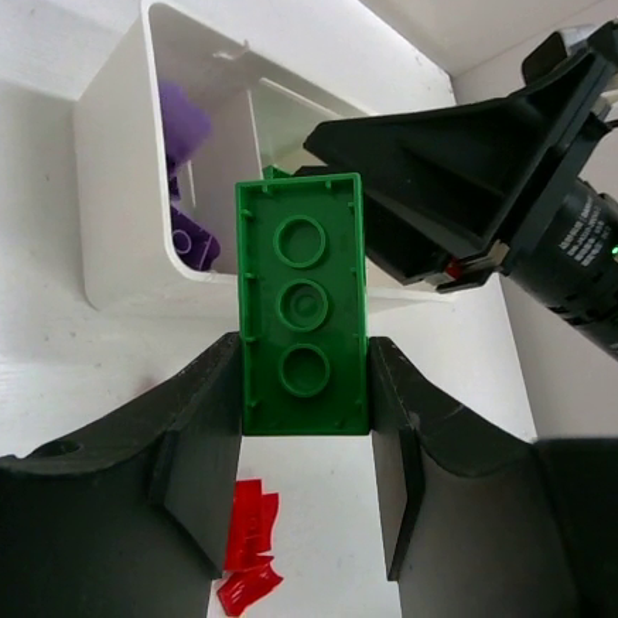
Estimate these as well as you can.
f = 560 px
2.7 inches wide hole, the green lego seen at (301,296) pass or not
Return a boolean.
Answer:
true
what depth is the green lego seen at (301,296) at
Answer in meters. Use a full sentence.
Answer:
The green lego seen at (301,296) lies at roughly 0.142 meters from the camera.
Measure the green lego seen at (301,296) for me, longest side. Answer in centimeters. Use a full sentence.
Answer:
The true length of the green lego seen at (301,296), not its pixel size, is 6.4 centimeters.
